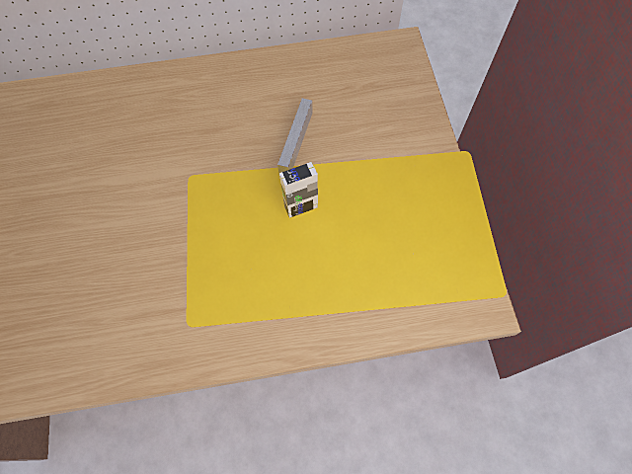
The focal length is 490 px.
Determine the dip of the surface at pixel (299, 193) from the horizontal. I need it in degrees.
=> approximately 90 deg
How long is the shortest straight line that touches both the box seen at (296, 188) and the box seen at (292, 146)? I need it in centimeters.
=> approximately 5.0 centimeters
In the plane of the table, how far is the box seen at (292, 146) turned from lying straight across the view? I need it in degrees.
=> approximately 74 deg
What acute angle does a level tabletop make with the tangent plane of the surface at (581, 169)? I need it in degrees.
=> approximately 90 deg
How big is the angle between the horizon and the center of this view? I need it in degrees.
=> approximately 66 deg
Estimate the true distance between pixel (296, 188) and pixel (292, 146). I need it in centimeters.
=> approximately 12.6 centimeters
